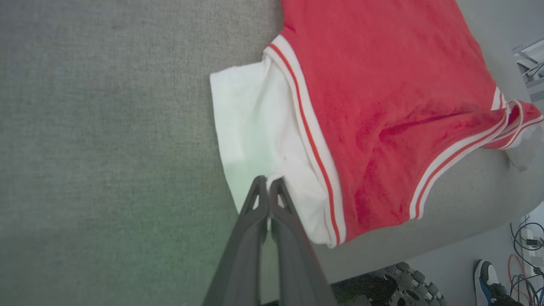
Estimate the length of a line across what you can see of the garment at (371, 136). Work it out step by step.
Physical size ≈ 20.8 cm
Edge pixels: (284, 17), (423, 207)
Apparent size = √((423 − 284)² + (207 − 17)²) = 235 px
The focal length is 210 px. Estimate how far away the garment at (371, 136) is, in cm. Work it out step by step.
Distance from the camera = focal length × physical size ÷ apparent size = 210 × 20.8 ÷ 235 = 18.6 cm
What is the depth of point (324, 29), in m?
0.173
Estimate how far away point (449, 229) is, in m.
0.235
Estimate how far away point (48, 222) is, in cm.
10.4
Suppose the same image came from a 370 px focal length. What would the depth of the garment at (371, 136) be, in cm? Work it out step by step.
Distance from the camera = focal length × physical size ÷ apparent size = 370 × 20.8 ÷ 235 = 32.7 cm
